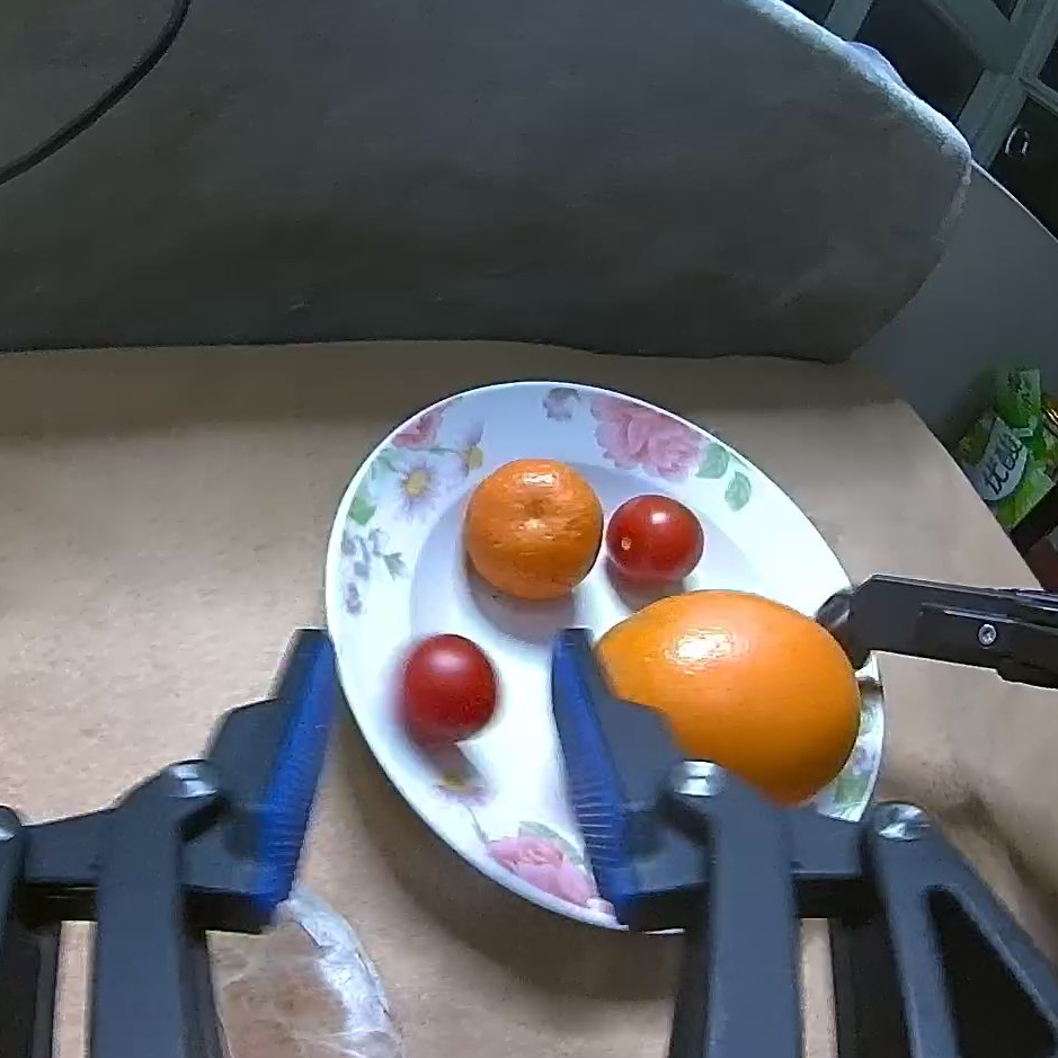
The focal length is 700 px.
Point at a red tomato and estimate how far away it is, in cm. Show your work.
Pixel: (447, 679)
Edge pixels: (401, 689), (496, 689)
Size in pixels = 496 - 401 = 95 px
Real size ~ 2.1 cm
Depth = focal length * real size / size in pixels = 700 * 2.1 / 95 = 15.5 cm
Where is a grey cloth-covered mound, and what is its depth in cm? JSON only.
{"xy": [442, 100], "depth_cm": 20.7}
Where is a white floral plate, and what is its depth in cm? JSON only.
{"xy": [398, 578], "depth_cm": 18.4}
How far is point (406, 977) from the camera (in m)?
0.13
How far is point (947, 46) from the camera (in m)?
1.08
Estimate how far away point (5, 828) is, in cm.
6.4
